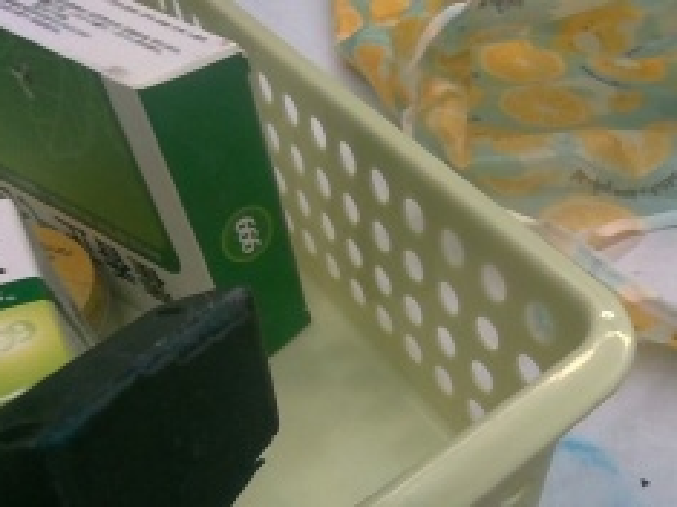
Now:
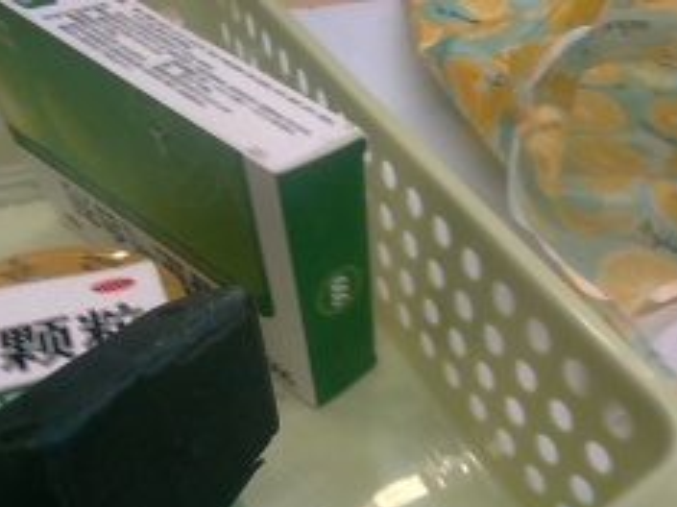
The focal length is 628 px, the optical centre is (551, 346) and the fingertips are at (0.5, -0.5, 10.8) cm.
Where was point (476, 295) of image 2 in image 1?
[390, 220]
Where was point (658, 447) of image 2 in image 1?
[576, 338]
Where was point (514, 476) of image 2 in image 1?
[456, 416]
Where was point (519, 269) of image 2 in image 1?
[424, 178]
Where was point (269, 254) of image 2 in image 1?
[157, 196]
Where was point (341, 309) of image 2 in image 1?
[252, 255]
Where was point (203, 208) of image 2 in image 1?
[83, 155]
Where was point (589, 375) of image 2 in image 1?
[506, 279]
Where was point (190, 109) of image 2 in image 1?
[42, 35]
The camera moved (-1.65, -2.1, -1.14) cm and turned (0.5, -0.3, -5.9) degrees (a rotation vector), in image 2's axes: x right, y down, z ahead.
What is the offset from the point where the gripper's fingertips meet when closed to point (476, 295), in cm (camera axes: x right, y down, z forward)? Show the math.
In image 1: (390, 220)
Lens distortion: small
Corrected for the turn = (390, 220) rotated by (-0.5, 0.3, 5.9) degrees = (407, 210)
Shift in y = 210 - 295 = -85 px
Pixels from centre = 210 - 346 = -136 px
Depth = (focal length · move down - pixels from centre · move ahead) / shift = (628 · (-2.1) - (-136) · (-1.14)) / (-85) = (-1318.8 - 155.04) / (-85) = -1473.84 / (-85) = 17.3 cm
Right of the camera = (x - centre x) · depth / focal length = (476 - 551) · 17.3 / 628 = -2.1 cm
Down from the camera = (y - centre y) · depth / focal length = (295 - 346) · 17.3 / 628 = -1.4 cm
Offset = (right, down, depth) - fingertips = (-2.1, -1.4, 17.3) - (0.5, -0.5, 10.8) = (-2.6, -0.9, 6.5) cm
If I closed now, would that point be between the fingertips? no
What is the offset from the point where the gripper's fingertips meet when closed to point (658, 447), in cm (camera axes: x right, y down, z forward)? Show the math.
In image 1: (576, 338)
Lens distortion: small
Corrected for the turn = (576, 338) rotated by (-0.5, 0.3, 5.9) degrees = (580, 346)
Shift in y = 346 - 447 = -101 px
Pixels from centre = 346 - 346 = 0 px
Depth = (focal length · move down - pixels from centre · move ahead) / shift = (628 · (-2.1) - 0 · (-1.14)) / (-101) = (-1318.8 - 0) / (-101) = -1318.8 / (-101) = 13.1 cm
Right of the camera = (x - centre x) · depth / focal length = (658 - 551) · 13.1 / 628 = 2.2 cm
Down from the camera = (y - centre y) · depth / focal length = (447 - 346) · 13.1 / 628 = 2.1 cm
Offset = (right, down, depth) - fingertips = (2.2, 2.1, 13.1) - (0.5, -0.5, 10.8) = (1.7, 2.6, 2.3) cm
If I closed now, would that point be between the fingertips? no
